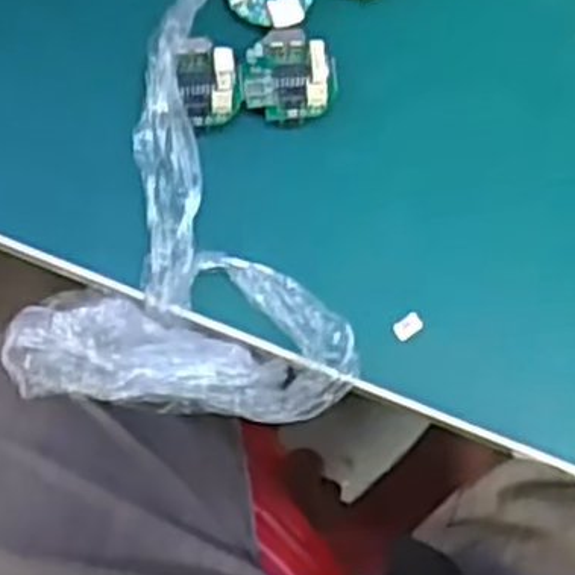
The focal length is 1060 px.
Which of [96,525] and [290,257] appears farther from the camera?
[96,525]

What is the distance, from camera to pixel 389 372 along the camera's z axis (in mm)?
269

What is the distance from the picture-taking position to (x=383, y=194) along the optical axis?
28.0cm

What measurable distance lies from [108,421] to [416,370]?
0.19 metres

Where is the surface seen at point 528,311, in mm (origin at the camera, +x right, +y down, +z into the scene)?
(62, 7, 280)

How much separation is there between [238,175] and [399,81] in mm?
49

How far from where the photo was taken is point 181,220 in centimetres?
26.2

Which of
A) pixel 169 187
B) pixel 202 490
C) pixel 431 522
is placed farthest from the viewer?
pixel 431 522

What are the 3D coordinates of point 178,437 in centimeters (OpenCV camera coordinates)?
(-4.6, 6.4, 44.7)

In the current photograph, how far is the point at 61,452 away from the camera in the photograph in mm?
413

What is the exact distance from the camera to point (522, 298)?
0.28 metres

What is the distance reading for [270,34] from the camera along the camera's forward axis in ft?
0.90

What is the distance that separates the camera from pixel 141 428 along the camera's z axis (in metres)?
0.44

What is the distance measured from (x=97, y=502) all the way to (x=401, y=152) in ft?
0.69

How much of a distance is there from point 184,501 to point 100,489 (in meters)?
0.04

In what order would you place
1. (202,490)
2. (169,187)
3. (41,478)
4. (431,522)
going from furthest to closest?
(431,522)
(202,490)
(41,478)
(169,187)

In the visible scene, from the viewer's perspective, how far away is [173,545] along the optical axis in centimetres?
42.6

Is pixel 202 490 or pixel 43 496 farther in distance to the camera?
pixel 202 490

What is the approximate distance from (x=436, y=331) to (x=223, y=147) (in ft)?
0.24

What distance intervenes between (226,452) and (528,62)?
0.24 meters

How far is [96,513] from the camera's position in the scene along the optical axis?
0.41 metres

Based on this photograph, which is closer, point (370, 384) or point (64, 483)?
point (370, 384)

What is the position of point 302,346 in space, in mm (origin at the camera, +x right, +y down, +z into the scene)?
(4, 15, 265)
